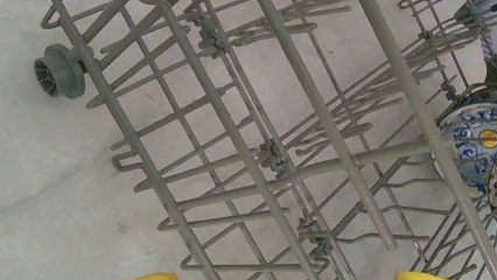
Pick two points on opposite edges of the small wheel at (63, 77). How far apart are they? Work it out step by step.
Physical size ≈ 3.1 cm
Edge pixels: (44, 56), (80, 96)
Apparent size = √((80 - 44)² + (96 - 56)²) = 54 px
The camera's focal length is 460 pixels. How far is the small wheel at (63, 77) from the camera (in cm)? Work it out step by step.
Depth = focal length · physical size / apparent size = 460 · 3.1 / 54 = 26.4 cm
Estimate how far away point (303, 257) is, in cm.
20.0
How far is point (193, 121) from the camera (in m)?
0.365
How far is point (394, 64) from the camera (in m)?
0.140
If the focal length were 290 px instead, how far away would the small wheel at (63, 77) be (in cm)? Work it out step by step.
Depth = focal length · physical size / apparent size = 290 · 3.1 / 54 = 16.6 cm
